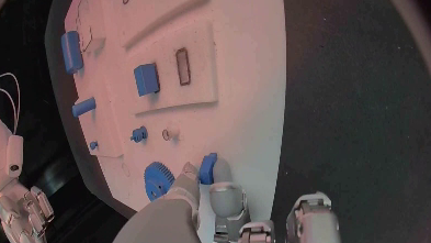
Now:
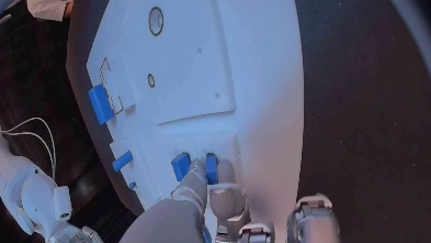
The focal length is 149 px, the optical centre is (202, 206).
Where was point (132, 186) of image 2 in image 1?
[93, 146]
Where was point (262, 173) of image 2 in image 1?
[243, 60]
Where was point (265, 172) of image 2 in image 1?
[247, 57]
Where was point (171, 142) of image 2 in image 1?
[137, 60]
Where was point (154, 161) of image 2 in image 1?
[117, 101]
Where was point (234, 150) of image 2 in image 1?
[208, 37]
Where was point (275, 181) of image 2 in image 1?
[260, 67]
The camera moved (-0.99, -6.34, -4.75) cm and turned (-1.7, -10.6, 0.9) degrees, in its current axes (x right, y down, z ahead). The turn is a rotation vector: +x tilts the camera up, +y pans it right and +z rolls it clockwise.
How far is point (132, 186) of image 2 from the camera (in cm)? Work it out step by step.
In image 1: (93, 146)
Lens distortion: too large to triangulate
Estimated depth: about 31.6 cm
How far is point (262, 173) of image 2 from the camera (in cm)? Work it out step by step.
In image 1: (243, 60)
Lens distortion: too large to triangulate
Estimated depth: about 12.3 cm
